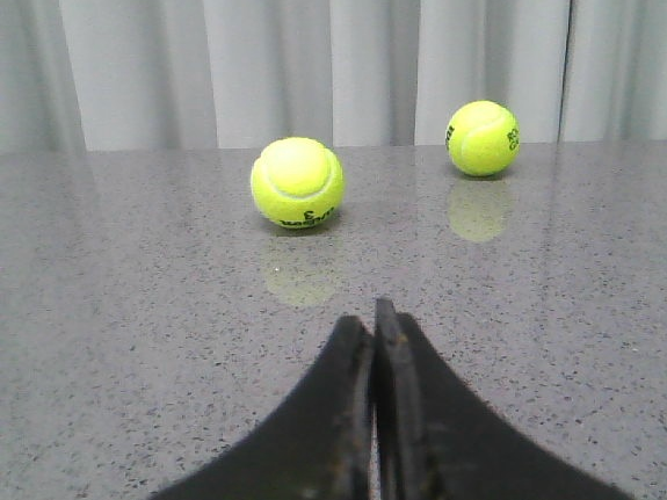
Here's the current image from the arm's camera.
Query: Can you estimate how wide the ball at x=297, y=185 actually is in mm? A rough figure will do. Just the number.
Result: 68
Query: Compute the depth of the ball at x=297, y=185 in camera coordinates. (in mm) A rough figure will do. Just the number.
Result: 402
